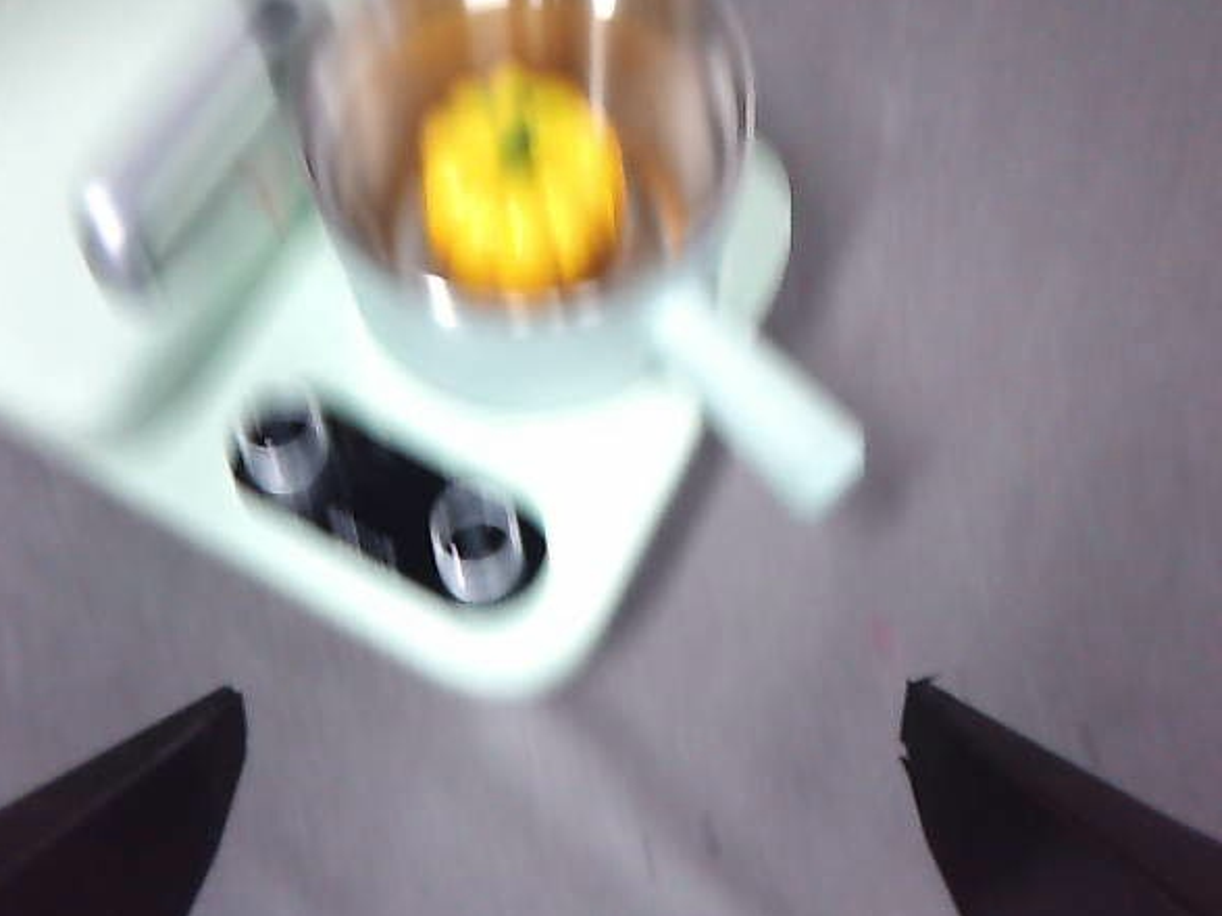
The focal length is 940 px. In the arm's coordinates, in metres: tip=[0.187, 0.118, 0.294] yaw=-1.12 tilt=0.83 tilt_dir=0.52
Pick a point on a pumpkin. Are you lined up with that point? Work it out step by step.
Pumpkin: at (521, 177)
Where the gripper would land, going straight down: (615, 874)
Gap right in the image: about -0.032 m
Gap up in the image: about 0.234 m
Image right, in the arm's axes = (cos(yaw), sin(yaw)) = (cos(-1.12), sin(-1.12)) = (0.436, -0.900)
Image up, in the arm's axes = (-sin(yaw), cos(yaw)) = (0.900, 0.436)
Move = gap right * image right + gap up * image up = -0.032 * (0.436, -0.900) + 0.234 * (0.900, 0.436) = (0.197, 0.131) m
Target = tip + move = (0.187, 0.118) + (0.197, 0.131) = (0.384, 0.249) m
Distance to move = sqrt(0.197^2 + 0.131^2) = 0.237 m
Lined up (within 0.02 m)? 0.237 >= 0.02, so no
